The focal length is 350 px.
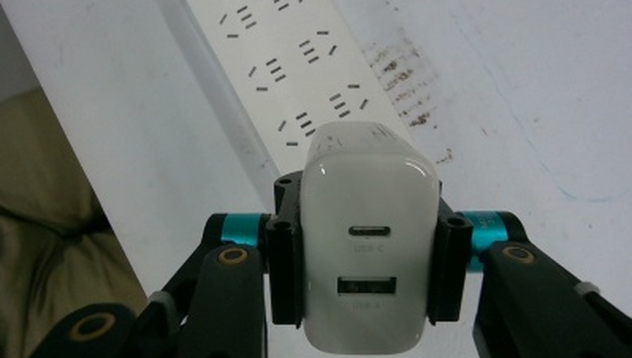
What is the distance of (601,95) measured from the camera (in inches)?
9.78

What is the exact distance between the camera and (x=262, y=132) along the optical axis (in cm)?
22.7

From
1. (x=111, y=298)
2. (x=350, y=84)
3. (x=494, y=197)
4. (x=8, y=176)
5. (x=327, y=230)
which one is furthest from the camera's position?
(x=8, y=176)

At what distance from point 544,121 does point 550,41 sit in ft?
0.197

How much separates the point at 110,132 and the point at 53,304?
24.2 centimetres

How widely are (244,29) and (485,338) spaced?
8.86 inches

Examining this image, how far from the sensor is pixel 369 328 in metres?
0.087

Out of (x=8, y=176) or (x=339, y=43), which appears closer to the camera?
(x=339, y=43)

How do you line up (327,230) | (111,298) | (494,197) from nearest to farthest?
(327,230) → (494,197) → (111,298)

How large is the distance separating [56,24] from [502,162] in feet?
1.165

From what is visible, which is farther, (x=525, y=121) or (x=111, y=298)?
(x=111, y=298)

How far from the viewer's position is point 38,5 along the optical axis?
10.56 inches

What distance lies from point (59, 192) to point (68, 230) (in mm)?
52

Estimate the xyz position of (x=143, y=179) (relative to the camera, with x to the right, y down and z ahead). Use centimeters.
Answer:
(-12.9, 0.1, 25.7)

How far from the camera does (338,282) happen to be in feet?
0.273

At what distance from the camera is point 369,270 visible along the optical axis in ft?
0.269

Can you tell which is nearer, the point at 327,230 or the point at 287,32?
the point at 327,230

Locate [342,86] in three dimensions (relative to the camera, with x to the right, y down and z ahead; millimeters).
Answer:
(18, -61, 227)

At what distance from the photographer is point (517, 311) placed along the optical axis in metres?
0.058

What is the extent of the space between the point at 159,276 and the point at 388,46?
9.47 inches

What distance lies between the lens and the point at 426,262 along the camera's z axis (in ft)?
0.268

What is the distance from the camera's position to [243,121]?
0.257 meters

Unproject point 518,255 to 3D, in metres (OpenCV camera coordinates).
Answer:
(0.043, 0.016, 0.072)
